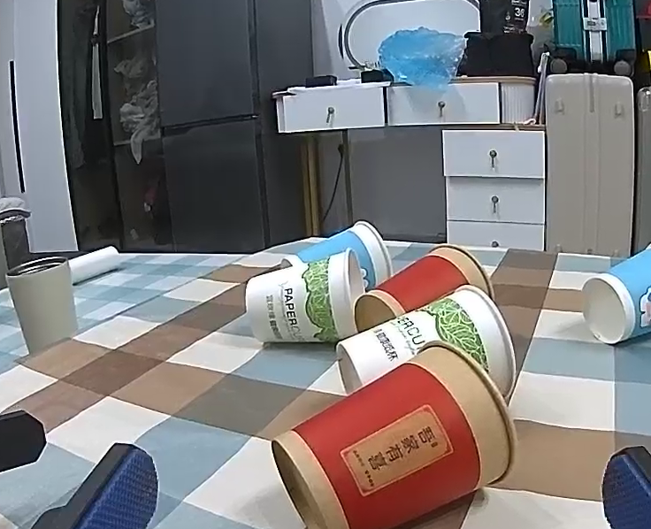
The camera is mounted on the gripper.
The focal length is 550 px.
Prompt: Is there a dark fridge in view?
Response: Yes

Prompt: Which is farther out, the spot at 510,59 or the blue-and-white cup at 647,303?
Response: The spot at 510,59

